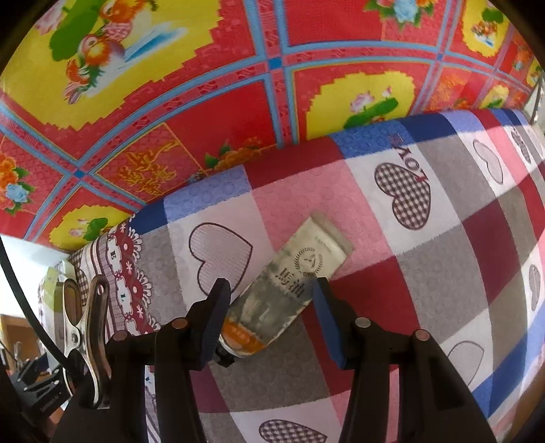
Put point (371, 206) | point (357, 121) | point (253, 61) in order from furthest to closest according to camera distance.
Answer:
point (357, 121) > point (371, 206) > point (253, 61)

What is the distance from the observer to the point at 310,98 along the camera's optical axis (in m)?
0.131

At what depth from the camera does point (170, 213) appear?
163 mm

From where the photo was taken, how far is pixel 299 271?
4.79 inches

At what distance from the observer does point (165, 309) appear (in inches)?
5.61

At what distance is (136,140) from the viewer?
109mm

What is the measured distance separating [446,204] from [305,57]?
15.2 centimetres

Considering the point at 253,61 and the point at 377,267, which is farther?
the point at 377,267

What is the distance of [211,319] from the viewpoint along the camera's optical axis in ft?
0.264

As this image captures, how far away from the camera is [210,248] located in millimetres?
149

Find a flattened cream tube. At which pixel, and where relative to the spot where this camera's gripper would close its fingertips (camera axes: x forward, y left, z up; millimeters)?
(289, 290), offset (-11, -8, 1)

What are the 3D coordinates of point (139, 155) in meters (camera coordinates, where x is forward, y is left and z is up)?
(0.121, 0.096, 0.052)

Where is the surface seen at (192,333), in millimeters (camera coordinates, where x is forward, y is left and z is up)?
(70, 31, -41)

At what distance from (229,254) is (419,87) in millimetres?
224

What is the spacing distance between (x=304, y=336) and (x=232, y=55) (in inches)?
6.82

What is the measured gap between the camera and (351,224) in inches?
5.41

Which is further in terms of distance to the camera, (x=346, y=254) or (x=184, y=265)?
(x=184, y=265)

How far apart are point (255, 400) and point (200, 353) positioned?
0.312 feet
